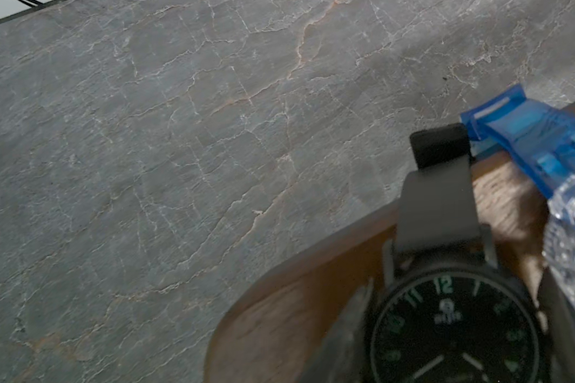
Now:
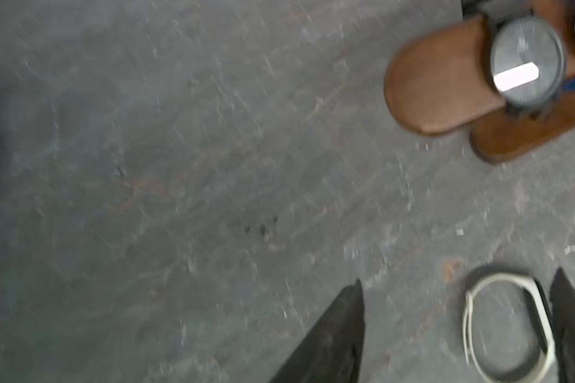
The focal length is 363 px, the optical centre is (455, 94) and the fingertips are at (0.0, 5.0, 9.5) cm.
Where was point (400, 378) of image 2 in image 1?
out of view
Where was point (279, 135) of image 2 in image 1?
[208, 265]
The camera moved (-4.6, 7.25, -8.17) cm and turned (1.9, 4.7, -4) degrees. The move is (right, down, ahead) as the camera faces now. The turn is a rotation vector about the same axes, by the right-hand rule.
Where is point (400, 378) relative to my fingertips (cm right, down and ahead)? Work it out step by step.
In image 1: out of view, so can't triangulate
Estimated depth ≈ 24.8 cm
Right of the camera ≈ -3.8 cm
Down from the camera ≈ 18.2 cm
Offset = (right, down, depth) - fingertips = (-3.8, 18.2, 24.8) - (0.0, 5.0, 9.5) = (-3.8, 13.2, 15.3) cm
Between the fingers? no
